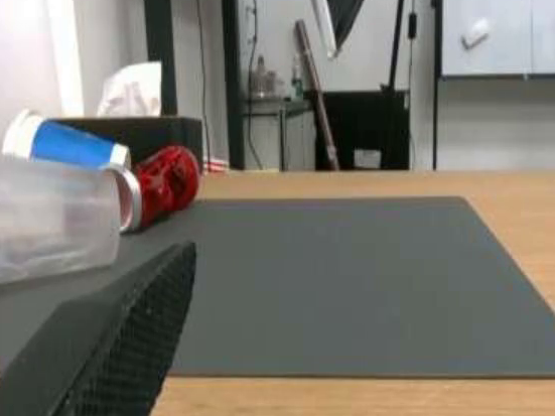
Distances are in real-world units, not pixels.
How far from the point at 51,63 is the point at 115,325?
892 mm

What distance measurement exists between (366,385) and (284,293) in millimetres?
114

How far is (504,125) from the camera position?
8.966 ft

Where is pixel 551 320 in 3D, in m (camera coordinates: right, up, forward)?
(0.158, -0.049, 0.261)

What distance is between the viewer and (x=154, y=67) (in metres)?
0.817

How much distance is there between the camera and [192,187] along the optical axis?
582 mm

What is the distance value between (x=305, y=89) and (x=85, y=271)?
2.516 metres

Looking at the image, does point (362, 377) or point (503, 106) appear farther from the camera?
point (503, 106)

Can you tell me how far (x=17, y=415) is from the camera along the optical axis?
75 millimetres

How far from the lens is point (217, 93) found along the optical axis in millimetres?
1464

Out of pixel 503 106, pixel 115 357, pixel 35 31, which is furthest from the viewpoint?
pixel 503 106

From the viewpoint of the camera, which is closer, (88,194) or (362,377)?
(362,377)

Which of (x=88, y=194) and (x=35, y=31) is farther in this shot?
(x=35, y=31)

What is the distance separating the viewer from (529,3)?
2.333m

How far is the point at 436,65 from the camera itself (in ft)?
8.151

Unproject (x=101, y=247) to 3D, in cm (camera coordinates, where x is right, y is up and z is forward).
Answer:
(-13.2, -2.4, 39.5)

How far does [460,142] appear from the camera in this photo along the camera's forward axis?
2799 mm

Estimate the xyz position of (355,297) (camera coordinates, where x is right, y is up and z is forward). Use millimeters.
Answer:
(50, -44, 312)

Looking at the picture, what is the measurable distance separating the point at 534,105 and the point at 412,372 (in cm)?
289.5

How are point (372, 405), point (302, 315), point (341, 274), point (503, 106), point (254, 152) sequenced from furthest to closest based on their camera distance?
1. point (503, 106)
2. point (254, 152)
3. point (341, 274)
4. point (302, 315)
5. point (372, 405)

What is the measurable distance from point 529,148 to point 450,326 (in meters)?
2.844

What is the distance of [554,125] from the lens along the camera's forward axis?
2.678 meters

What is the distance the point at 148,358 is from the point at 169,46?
99.7 centimetres
